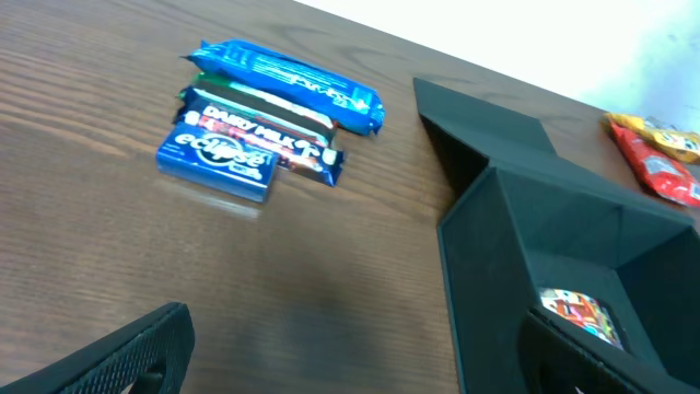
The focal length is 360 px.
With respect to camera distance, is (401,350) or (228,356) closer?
(228,356)

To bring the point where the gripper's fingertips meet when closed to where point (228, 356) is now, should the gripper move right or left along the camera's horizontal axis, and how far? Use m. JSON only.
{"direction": "left", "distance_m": 0.068}

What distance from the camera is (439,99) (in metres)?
0.454

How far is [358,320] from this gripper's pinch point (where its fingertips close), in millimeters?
147

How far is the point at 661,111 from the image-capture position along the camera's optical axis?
643 millimetres

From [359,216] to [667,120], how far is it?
0.707 m

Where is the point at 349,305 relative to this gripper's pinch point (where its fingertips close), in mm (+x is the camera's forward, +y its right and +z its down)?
(143, -1, 40)

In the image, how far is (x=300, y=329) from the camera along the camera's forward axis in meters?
0.218

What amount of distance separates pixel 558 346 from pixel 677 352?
12.25 inches

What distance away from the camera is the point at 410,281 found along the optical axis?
0.267m

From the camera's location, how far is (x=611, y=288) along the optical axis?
33.2 cm

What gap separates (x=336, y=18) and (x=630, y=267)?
1.539 ft

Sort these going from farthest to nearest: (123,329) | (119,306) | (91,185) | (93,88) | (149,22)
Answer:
(149,22) → (93,88) → (91,185) → (119,306) → (123,329)

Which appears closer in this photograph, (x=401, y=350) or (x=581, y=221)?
(x=401, y=350)

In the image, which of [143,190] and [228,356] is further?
[143,190]

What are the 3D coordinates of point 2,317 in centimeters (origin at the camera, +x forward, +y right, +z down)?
(17.4, -17.2, 6.0)

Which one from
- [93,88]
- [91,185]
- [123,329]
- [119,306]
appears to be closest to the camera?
[123,329]

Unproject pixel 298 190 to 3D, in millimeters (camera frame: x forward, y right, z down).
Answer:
(286, -44, -5)

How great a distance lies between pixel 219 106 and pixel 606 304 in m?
0.377

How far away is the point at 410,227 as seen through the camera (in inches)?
11.88

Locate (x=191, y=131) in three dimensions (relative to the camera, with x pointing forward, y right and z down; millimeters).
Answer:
(259, -117, -47)

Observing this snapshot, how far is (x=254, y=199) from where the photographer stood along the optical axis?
261 mm

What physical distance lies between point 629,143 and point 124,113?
25.62 inches

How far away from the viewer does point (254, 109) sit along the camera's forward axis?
0.990 ft

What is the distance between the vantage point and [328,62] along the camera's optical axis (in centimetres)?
42.5

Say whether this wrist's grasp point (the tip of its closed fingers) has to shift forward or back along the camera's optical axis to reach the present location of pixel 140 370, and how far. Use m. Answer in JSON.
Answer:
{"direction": "back", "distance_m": 0.020}

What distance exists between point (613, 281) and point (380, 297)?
0.811 ft
